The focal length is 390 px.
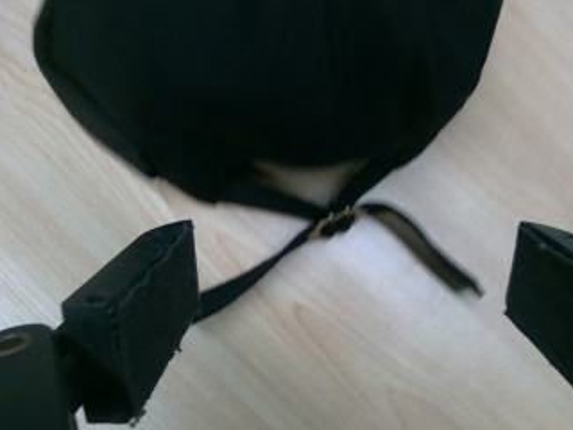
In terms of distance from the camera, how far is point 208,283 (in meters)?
0.19

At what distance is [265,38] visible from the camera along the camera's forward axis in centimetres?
11.8

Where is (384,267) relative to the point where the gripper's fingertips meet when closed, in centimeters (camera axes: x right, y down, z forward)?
(3.2, 2.0, 8.3)

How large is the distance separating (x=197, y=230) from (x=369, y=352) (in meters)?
0.10

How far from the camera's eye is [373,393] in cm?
18.6

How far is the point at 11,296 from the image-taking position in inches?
7.39

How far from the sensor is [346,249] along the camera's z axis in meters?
0.20

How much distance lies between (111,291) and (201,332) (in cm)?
12.9

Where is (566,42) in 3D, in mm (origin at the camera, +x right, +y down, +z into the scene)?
(166, -102, 216)

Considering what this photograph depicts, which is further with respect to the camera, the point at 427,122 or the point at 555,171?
the point at 555,171

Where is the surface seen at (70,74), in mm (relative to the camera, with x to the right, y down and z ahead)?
(-85, -56, 161)

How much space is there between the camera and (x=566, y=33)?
8.52 inches

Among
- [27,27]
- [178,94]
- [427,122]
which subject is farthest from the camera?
[27,27]

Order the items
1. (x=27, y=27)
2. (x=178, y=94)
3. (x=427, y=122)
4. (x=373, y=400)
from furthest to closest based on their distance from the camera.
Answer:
(x=27, y=27) → (x=373, y=400) → (x=427, y=122) → (x=178, y=94)

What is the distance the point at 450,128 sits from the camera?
0.677 feet

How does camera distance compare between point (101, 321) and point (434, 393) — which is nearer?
point (101, 321)

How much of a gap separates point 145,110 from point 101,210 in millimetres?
74

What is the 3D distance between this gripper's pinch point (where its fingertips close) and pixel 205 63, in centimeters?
7.0

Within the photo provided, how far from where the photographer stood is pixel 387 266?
194 mm

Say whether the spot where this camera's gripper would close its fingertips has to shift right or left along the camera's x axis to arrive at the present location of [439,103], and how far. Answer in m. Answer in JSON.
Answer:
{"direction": "right", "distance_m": 0.044}

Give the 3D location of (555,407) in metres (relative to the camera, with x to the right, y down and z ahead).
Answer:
(0.136, 0.097, 0.185)

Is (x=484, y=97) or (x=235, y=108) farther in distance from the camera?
(x=484, y=97)

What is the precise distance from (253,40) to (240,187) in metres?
0.08

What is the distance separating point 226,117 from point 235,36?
27 mm

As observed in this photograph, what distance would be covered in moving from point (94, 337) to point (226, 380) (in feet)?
0.44

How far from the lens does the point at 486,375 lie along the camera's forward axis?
0.613 feet

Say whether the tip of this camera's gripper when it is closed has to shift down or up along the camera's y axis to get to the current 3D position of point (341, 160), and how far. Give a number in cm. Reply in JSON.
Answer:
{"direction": "up", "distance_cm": 2.9}
